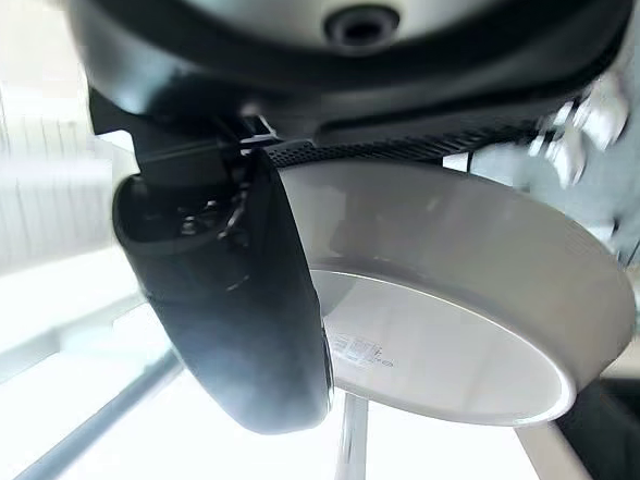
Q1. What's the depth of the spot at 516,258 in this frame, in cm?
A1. 11.3 cm

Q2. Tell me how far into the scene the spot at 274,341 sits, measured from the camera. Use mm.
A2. 69 mm

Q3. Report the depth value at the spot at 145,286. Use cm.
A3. 5.6 cm

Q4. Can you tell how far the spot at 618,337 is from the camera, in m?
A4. 0.134 m

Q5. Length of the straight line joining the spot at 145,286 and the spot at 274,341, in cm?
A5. 2.8 cm

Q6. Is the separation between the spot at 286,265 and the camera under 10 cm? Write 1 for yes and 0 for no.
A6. 1

